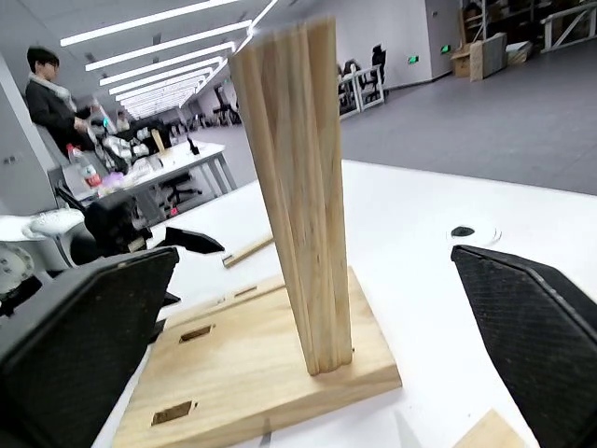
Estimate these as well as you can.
I need the actual distance from the point at 219,335 to the standing leg at 299,188, not the on-screen one. A rough figure will do.
230 millimeters
The standing leg at 299,188 or the point at 219,335: which one is nearer the camera?
The standing leg at 299,188
which of the point at 389,259 and the point at 99,271 does the camera see from farther away
The point at 389,259
From where this photo was taken, how far away is the point at 406,425? A rough figure will do.
195 millimeters
